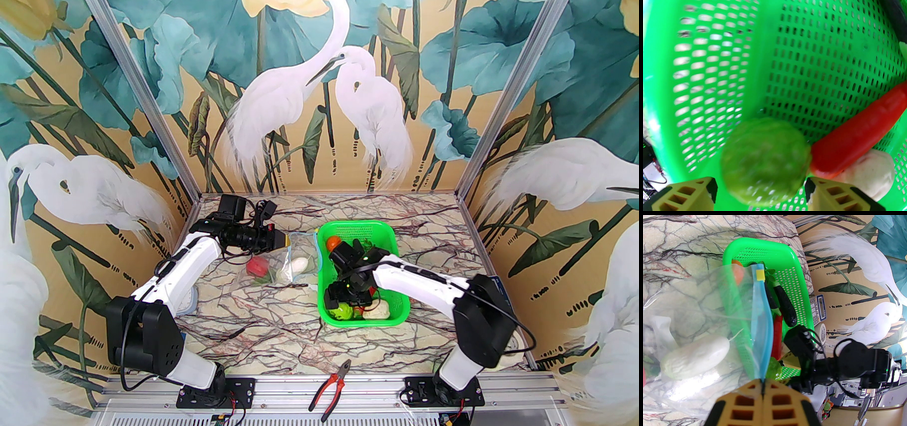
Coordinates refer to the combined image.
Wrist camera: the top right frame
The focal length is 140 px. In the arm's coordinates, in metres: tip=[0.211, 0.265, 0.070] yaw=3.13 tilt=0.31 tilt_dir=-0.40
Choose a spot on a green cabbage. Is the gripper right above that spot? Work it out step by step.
Green cabbage: at (764, 160)
Going straight down, the gripper lands at: (765, 175)
Offset right in the image ≈ 0.000 m
Offset up in the image ≈ 0.016 m
Image right, in the arm's axes = (cos(yaw), sin(yaw)) = (cos(3.13), sin(3.13)) = (-1.000, 0.012)
Image up, in the arm's axes = (-sin(yaw), cos(yaw)) = (-0.012, -1.000)
Move = offset right × image right + offset up × image up = 0.000 × (-1.000, 0.012) + 0.016 × (-0.012, -1.000) = (0.000, -0.016) m
New position = tip + move = (0.211, 0.265) + (0.000, -0.016) = (0.211, 0.249) m
Distance to move = √(0.000² + (-0.016)²) = 0.016 m
Lined up (within 0.02 m)? 0.016 < 0.02, so yes
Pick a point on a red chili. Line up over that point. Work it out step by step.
Red chili: at (855, 138)
Going straight down, the gripper lands at: (765, 175)
Offset right in the image ≈ 0.070 m
Offset up in the image ≈ 0.019 m
Image right, in the arm's axes = (cos(yaw), sin(yaw)) = (cos(3.13), sin(3.13)) = (-1.000, 0.012)
Image up, in the arm's axes = (-sin(yaw), cos(yaw)) = (-0.012, -1.000)
Move = offset right × image right + offset up × image up = 0.070 × (-1.000, 0.012) + 0.019 × (-0.012, -1.000) = (-0.070, -0.018) m
New position = tip + move = (0.211, 0.265) + (-0.070, -0.018) = (0.141, 0.247) m
Distance to move = √((-0.070)² + (-0.018)²) = 0.072 m
Lined up before the move (within 0.02 m)? 0.072 ≥ 0.02, so no
